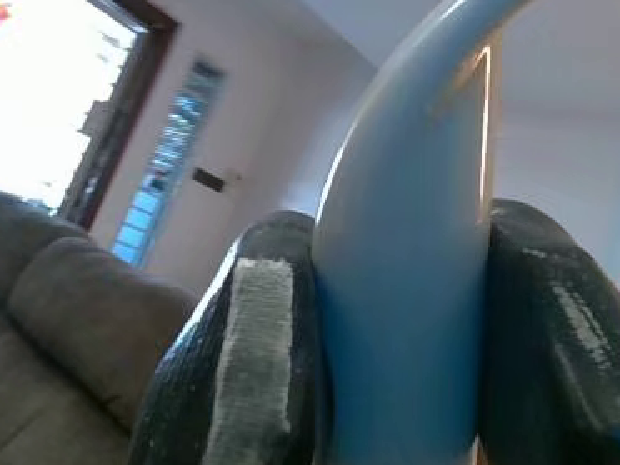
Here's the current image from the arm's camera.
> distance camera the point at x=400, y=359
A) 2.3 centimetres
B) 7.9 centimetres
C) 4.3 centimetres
B) 7.9 centimetres
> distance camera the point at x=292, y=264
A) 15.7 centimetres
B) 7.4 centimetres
B) 7.4 centimetres
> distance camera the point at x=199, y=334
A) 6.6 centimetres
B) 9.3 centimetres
A) 6.6 centimetres
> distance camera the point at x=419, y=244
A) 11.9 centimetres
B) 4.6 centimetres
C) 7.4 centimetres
C) 7.4 centimetres
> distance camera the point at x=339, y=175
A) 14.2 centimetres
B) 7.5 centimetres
B) 7.5 centimetres
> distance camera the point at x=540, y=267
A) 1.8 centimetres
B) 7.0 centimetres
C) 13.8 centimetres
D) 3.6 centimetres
B) 7.0 centimetres
